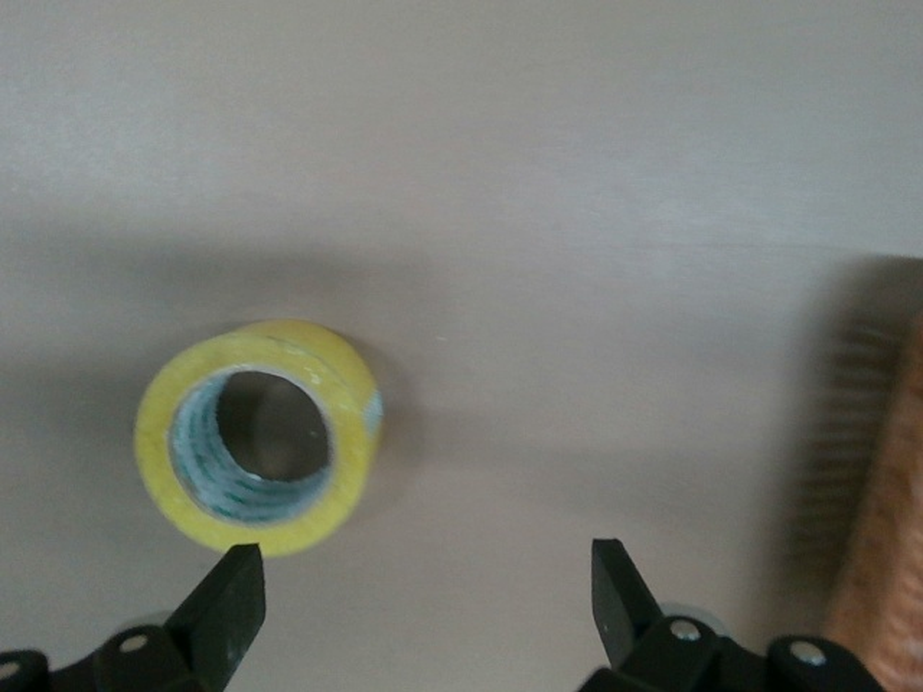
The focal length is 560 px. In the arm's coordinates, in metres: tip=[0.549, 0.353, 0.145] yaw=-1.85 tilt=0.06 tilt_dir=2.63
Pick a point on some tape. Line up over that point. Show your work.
Tape: at (219, 503)
Where the gripper would land: (445, 414)
Error right in the picture ≈ -0.110 m
Error up in the picture ≈ -0.035 m
Picture right, in the arm's axes = (cos(yaw), sin(yaw)) = (cos(-1.85), sin(-1.85)) = (-0.276, -0.961)
Picture up, in the arm's axes = (-sin(yaw), cos(yaw)) = (0.961, -0.276)
Move = error right × picture right + error up × picture up = -0.110 × (-0.276, -0.961) + (-0.035) × (0.961, -0.276) = (-0.003, 0.115) m
New position = tip + move = (0.549, 0.353) + (-0.003, 0.115) = (0.546, 0.468) m
Length of the move = √((-0.003)² + 0.115²) = 0.115 m
Lined up to begin with (within 0.02 m)? 0.115 ≥ 0.02, so no
